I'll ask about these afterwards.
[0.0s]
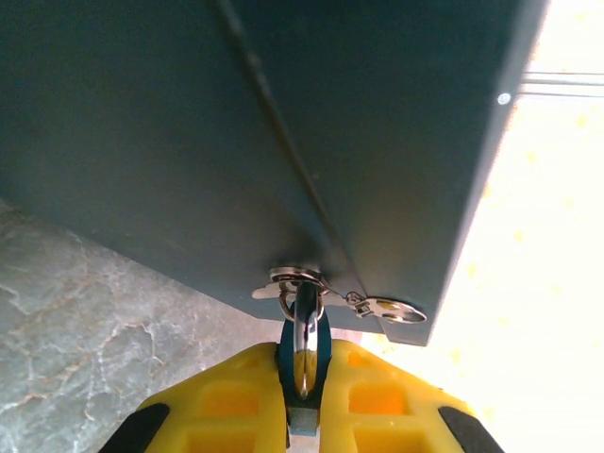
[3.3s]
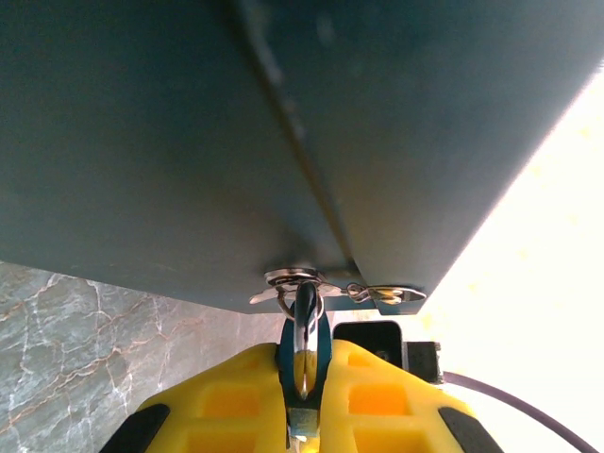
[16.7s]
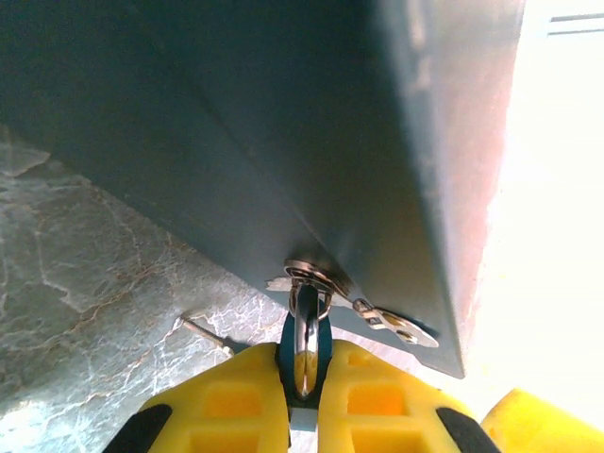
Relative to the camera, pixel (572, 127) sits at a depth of 0.562 m.
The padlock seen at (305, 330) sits 0.075 m from the camera.
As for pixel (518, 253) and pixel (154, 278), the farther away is pixel (518, 253).
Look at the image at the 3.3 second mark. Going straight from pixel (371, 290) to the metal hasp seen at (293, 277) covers 0.023 m.
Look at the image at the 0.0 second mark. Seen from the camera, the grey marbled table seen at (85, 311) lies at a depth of 0.106 m.
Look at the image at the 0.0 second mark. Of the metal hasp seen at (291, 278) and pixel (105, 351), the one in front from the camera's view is the metal hasp seen at (291, 278).
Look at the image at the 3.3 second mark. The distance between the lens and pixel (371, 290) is 0.092 m.
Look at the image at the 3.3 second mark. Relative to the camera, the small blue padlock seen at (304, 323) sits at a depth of 0.071 m.
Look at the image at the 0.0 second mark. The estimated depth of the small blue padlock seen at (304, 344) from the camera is 0.072 m.
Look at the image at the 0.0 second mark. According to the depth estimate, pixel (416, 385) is 0.070 m from the camera.
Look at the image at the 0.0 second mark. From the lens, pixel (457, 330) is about 0.603 m away.
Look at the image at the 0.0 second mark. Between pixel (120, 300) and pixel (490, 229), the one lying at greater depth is pixel (490, 229).
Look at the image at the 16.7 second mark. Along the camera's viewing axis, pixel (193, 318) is 0.116 m out.
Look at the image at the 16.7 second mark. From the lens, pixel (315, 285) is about 0.083 m away.
